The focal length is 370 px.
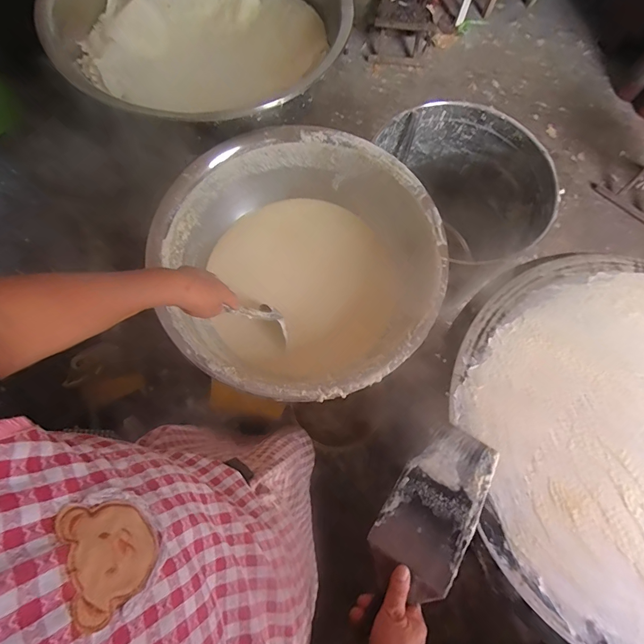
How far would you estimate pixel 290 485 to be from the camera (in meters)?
0.524

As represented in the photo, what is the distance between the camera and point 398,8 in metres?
1.605

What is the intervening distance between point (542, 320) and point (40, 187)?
4.218 feet

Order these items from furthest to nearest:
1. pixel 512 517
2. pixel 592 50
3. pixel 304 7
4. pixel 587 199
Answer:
pixel 592 50 → pixel 587 199 → pixel 304 7 → pixel 512 517

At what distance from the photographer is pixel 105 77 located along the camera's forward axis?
83.1 centimetres

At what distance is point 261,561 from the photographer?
29.2 cm

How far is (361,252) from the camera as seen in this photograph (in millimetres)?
845

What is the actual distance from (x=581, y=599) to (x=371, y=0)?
2.170 m

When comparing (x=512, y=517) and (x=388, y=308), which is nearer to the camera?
(x=512, y=517)

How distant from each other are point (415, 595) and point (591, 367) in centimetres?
43.8

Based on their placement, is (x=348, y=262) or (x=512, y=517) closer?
(x=512, y=517)

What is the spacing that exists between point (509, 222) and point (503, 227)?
3.0 centimetres

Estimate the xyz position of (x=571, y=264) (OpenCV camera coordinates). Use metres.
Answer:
(0.453, -0.105, 0.665)

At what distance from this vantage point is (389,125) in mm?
1024

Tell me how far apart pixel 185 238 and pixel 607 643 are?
0.940m

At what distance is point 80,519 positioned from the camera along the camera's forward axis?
18.9 centimetres

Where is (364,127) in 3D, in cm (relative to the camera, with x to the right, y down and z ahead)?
(19.6, -89.4, 167.9)

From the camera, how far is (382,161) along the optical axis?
754mm

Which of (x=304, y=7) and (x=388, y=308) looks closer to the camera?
(x=388, y=308)

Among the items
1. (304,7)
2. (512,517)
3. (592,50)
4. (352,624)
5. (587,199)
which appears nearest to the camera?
(352,624)

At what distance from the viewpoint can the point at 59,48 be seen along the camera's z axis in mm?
765

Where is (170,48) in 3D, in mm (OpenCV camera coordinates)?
(-383, -692, 920)

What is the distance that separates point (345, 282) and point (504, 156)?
70.5cm
